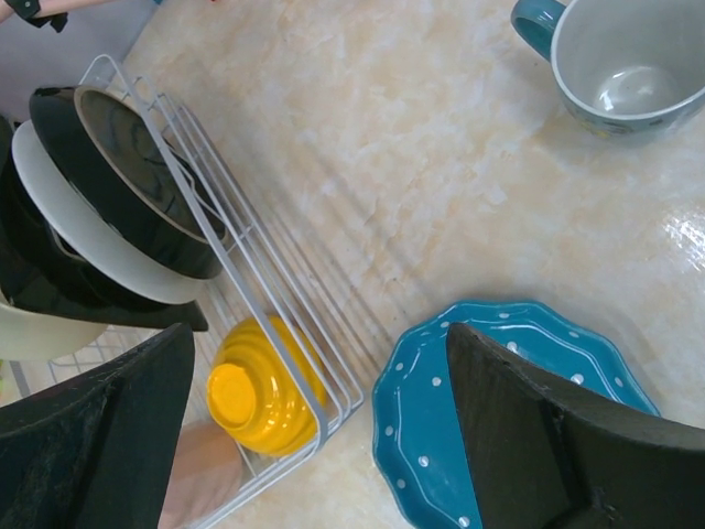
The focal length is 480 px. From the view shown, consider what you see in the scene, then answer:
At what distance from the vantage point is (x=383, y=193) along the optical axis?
1.357ft

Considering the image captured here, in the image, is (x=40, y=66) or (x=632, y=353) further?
(x=40, y=66)

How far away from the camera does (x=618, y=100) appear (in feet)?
1.09

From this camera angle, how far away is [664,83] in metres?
0.32

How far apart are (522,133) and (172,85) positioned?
15.83 inches

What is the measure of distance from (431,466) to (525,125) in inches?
10.68

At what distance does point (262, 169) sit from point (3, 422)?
1.396ft

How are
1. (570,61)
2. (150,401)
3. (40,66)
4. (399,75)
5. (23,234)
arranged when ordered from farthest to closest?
1. (40,66)
2. (399,75)
3. (23,234)
4. (570,61)
5. (150,401)

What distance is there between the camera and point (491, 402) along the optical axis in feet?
0.36

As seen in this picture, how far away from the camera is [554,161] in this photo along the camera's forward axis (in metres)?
0.35

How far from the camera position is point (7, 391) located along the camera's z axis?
0.69 m

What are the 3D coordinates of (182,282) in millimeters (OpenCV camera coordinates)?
(-137, 15, 376)

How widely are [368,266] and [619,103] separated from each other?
22.1 centimetres

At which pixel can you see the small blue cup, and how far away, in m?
(637, 55), 0.325 m

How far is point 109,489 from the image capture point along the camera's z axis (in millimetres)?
88

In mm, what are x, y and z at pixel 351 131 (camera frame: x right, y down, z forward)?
(-1, -120, 431)

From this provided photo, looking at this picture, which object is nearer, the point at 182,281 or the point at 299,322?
the point at 182,281

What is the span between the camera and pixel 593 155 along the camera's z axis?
339 mm
